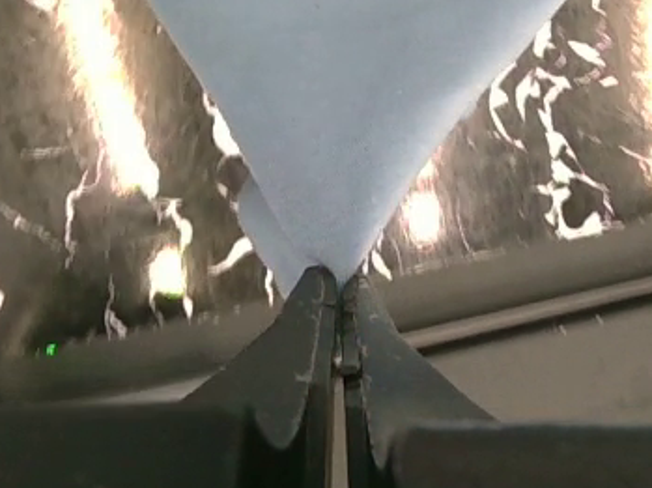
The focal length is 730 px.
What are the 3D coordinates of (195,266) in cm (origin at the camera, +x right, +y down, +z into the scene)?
(-5.2, 0.8, 29.3)

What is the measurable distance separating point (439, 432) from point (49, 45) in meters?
0.251

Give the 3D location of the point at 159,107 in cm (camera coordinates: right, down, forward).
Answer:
(-6.0, -5.0, 26.4)

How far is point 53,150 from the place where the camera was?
0.267m

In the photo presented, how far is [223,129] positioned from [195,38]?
5.6 centimetres

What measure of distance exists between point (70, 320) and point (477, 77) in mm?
189

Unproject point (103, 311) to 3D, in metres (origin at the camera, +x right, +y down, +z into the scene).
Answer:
(-0.089, 0.026, 0.297)

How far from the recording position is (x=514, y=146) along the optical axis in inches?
11.28

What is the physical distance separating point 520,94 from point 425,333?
11.1 cm

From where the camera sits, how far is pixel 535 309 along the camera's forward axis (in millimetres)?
322

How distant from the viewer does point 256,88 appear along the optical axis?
20.2 cm

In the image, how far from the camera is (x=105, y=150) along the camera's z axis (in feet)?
0.881

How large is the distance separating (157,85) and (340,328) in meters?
0.179

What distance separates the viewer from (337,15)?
0.207 m

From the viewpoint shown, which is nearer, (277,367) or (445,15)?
(277,367)

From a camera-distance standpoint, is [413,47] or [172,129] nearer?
[413,47]

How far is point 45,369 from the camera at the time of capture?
0.306m

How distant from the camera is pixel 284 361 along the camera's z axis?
0.093 meters

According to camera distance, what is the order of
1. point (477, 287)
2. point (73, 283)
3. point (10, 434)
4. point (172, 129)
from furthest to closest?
point (477, 287), point (73, 283), point (172, 129), point (10, 434)

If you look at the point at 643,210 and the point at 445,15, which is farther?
the point at 643,210

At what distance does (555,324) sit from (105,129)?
0.207 m

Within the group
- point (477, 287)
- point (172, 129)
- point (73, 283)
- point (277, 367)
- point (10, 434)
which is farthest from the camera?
point (477, 287)

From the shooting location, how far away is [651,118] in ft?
0.944
